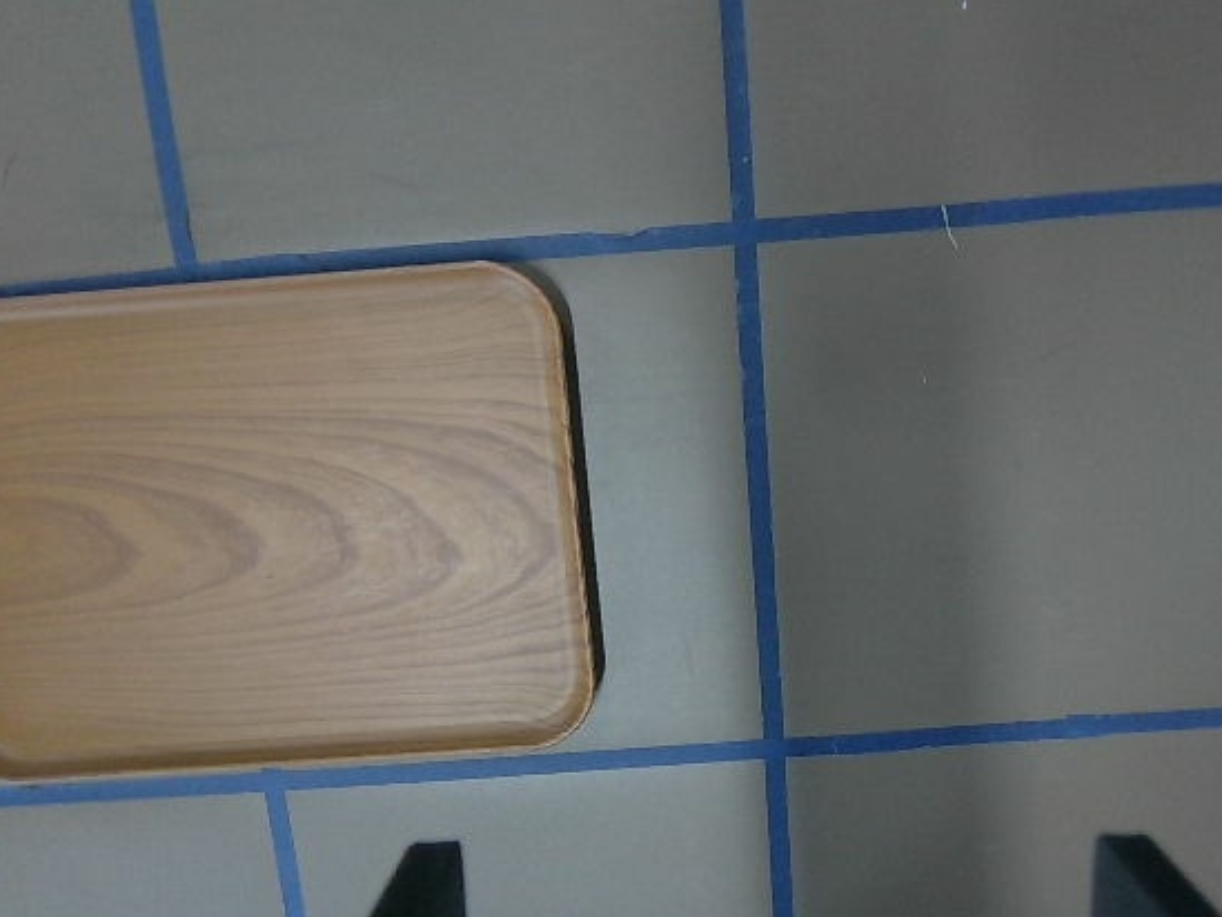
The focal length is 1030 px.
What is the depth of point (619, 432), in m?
0.462
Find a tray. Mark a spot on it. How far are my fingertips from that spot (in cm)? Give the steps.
Where the fingertips would meet: at (771, 862), depth ≈ 16.0 cm
Tray: at (281, 506), depth ≈ 46.8 cm
Forward = object depth − fingertip depth = 46.8 − 16.0 = 30.8 cm
Right of the fingertips ≈ -20.0 cm
Down from the fingertips ≈ -5.0 cm
Straight-line distance = √(forward² + right² + down²) = √(30.8² + (-20.0)² + (-5.0)²) = 37.1 cm
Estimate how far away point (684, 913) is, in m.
0.512
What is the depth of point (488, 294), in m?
0.447
